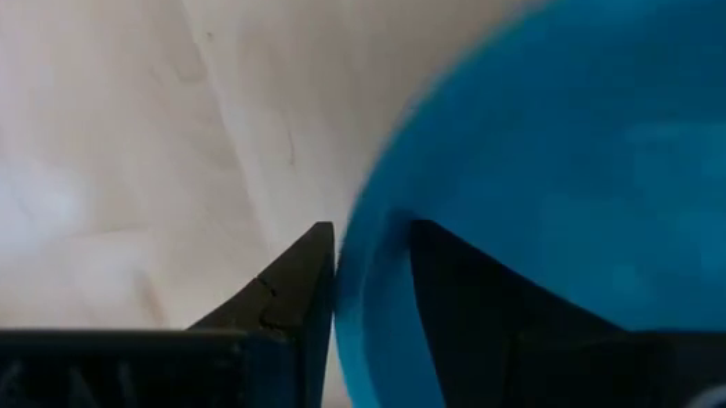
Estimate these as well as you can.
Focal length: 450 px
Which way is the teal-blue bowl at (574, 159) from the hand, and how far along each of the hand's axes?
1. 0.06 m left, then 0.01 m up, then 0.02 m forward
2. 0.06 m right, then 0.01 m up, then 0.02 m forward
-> 2. 0.06 m right, then 0.01 m up, then 0.02 m forward
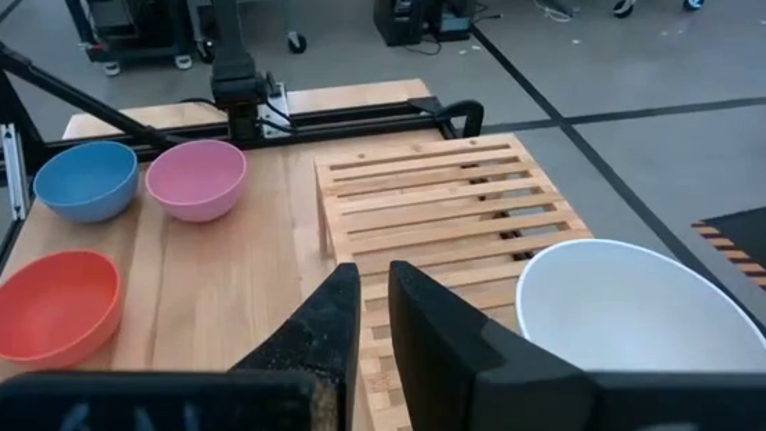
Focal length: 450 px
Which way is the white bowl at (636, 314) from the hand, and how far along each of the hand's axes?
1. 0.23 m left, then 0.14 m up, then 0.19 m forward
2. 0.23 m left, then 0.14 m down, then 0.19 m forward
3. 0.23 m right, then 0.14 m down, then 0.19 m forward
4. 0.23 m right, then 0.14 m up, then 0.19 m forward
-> 3. 0.23 m right, then 0.14 m down, then 0.19 m forward
